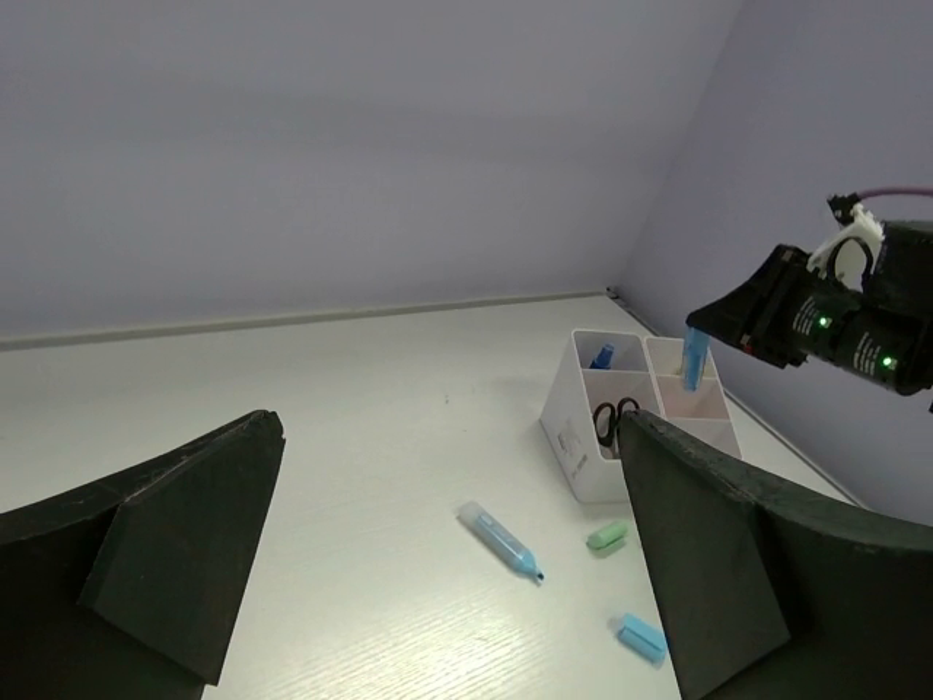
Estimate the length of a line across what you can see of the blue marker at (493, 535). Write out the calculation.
Physical size ≈ 10.3 cm
Edge pixels: (462, 506), (542, 579)
Apparent size = sqrt((542 - 462)^2 + (579 - 506)^2) = 108 px
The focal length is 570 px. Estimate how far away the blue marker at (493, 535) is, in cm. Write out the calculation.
Depth = focal length * physical size / apparent size = 570 * 10.3 / 108 = 54.4 cm
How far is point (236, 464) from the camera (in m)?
0.124
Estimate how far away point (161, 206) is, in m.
0.628
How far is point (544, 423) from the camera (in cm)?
71.1
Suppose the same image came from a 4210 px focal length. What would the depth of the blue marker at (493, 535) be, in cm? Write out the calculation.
Depth = focal length * physical size / apparent size = 4210 * 10.3 / 108 = 401.5 cm
